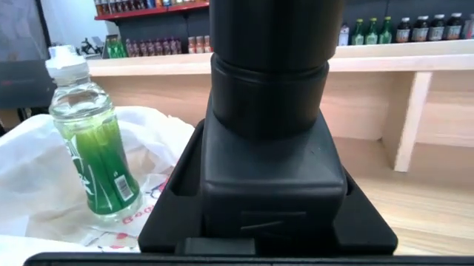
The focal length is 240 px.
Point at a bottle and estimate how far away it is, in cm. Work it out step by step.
Position in the image: (92, 159)
Edge pixels: (58, 54), (126, 216)
Size in pixels = sqrt((126 - 58)^2 + (216 - 54)^2) = 176 px
Physical size: about 21.2 cm
Distance from the camera = focal length * physical size / size in pixels = 240 * 21.2 / 176 = 28.9 cm
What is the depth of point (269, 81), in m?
0.06
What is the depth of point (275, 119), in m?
0.07
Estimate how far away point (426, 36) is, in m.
1.39
